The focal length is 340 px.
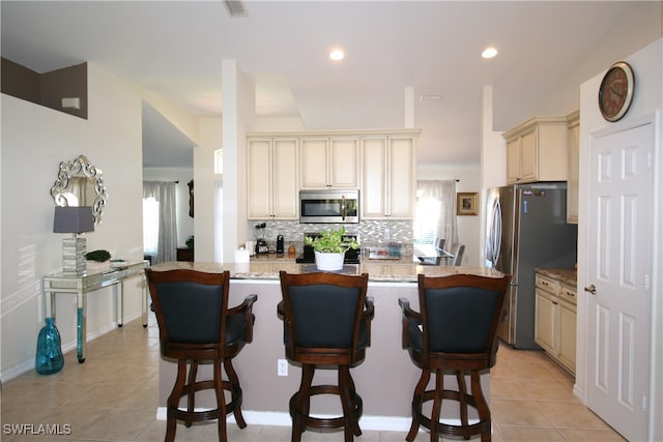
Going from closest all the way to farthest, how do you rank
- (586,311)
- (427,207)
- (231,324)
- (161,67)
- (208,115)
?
1. (231,324)
2. (586,311)
3. (161,67)
4. (208,115)
5. (427,207)

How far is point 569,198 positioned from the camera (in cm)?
349

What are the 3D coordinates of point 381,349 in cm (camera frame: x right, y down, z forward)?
(34, 87, 233)

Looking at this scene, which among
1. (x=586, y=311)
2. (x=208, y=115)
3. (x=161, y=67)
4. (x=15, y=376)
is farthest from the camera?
(x=208, y=115)

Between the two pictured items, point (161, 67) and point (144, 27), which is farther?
point (161, 67)

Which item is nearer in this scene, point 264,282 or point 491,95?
point 264,282

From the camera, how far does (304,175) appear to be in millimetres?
4684

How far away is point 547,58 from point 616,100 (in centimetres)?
193

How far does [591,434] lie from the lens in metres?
2.29

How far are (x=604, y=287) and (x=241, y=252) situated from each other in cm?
265

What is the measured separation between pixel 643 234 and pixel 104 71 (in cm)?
537

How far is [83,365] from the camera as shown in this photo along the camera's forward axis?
3.34 metres

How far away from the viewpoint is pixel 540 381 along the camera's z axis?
3.06m

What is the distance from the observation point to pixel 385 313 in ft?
7.61

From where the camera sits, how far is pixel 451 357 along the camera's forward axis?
5.71 ft

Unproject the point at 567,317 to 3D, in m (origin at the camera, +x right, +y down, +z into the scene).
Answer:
(2.15, 0.88, 3.15)

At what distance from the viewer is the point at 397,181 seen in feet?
14.9

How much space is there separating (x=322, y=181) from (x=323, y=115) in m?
1.41

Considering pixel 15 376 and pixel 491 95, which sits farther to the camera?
pixel 491 95

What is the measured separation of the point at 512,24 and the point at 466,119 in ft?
7.48

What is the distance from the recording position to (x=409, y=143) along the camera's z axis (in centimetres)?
450

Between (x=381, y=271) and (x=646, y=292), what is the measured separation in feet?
5.16

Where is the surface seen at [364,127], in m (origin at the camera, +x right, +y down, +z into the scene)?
(0.56, -1.61, 5.97)
